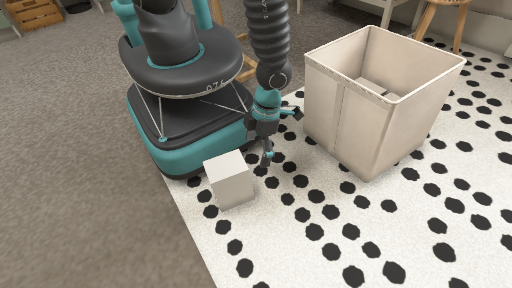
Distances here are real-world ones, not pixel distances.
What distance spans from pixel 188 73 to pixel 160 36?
0.115m

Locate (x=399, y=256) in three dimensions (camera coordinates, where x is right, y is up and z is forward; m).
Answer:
(0.363, -0.284, 0.664)

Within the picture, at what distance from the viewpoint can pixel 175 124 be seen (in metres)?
0.832

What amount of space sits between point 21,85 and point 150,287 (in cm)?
151.5

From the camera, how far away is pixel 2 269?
75.4 centimetres

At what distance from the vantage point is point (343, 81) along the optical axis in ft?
2.252

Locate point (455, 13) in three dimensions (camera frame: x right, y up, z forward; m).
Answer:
(0.978, 0.640, 1.288)

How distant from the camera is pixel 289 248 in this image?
2.317 feet

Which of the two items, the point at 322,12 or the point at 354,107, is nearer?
the point at 354,107

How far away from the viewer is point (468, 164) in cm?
82.8

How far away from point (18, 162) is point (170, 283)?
0.873 meters

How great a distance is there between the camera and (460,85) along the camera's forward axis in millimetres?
1094

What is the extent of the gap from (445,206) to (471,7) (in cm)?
106.8

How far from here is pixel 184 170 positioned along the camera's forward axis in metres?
0.840

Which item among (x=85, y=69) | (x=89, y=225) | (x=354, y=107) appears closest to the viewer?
(x=354, y=107)

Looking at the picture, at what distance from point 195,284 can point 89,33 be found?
2.031m

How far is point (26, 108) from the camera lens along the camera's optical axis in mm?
1326

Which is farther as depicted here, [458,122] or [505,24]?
[505,24]

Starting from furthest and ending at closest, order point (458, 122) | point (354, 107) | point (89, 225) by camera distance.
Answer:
1. point (458, 122)
2. point (89, 225)
3. point (354, 107)

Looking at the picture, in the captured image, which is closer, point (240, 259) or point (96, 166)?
point (240, 259)

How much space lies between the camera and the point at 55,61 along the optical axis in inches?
65.67

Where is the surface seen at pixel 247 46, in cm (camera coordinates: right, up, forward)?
(-5.0, 57.1, 153.8)

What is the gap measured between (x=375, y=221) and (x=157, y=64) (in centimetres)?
76.9
